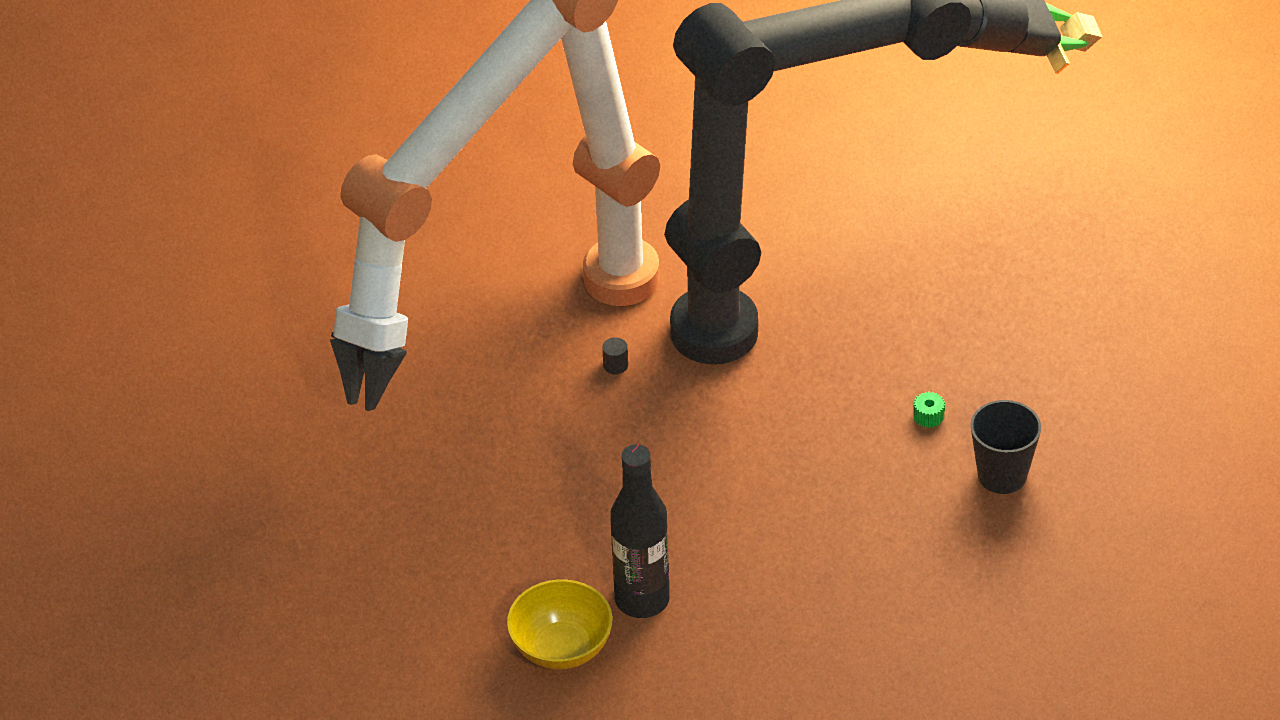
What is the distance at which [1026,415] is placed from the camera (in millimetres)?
3881

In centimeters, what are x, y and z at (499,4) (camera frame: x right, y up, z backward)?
(-17.9, 45.4, -448.9)

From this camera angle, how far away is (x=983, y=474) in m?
3.887

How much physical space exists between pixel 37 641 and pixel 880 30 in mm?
1129

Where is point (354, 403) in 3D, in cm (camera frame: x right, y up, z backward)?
(-31.7, -4.8, -389.8)

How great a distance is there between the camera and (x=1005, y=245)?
4.166m

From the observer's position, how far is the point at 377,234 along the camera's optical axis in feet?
12.502

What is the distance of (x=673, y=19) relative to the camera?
4460mm

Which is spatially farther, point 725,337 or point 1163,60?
point 1163,60

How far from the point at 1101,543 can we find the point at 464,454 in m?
0.718

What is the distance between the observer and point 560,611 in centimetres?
378.7

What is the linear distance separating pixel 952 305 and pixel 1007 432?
24.4 cm

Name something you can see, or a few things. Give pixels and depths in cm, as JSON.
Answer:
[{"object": "bowl", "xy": [560, 623], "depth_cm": 378.5}, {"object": "cup", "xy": [1004, 444], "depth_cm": 392.0}]

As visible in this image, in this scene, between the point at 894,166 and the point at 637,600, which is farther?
the point at 894,166

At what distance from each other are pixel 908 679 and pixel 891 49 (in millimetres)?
999

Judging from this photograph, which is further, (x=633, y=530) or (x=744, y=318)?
(x=744, y=318)

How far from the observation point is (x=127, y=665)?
3768 millimetres

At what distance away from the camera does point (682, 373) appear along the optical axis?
403.9 cm
